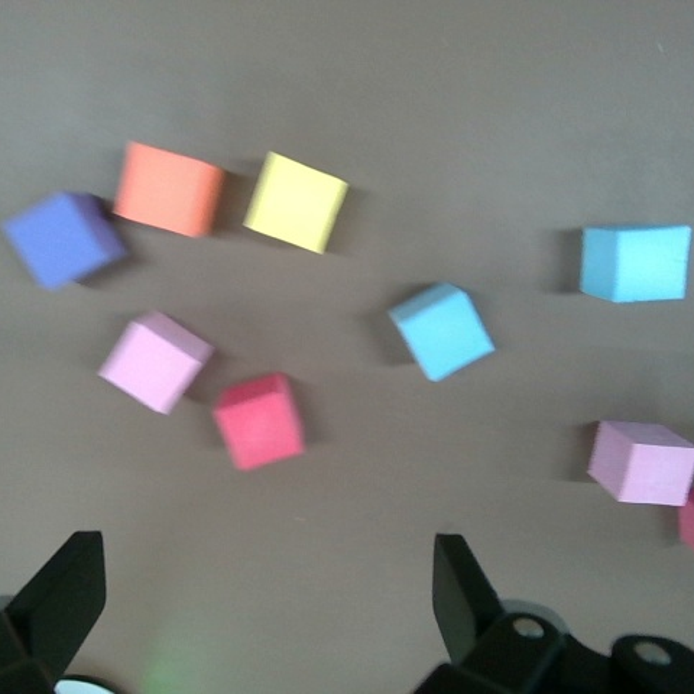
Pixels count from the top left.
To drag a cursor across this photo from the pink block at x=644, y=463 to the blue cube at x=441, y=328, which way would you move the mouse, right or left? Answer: left
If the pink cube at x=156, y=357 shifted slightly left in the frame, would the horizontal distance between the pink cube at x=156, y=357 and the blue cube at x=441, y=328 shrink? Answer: no
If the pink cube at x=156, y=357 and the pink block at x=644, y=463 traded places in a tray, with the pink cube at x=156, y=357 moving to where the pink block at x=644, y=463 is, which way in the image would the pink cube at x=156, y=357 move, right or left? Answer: right
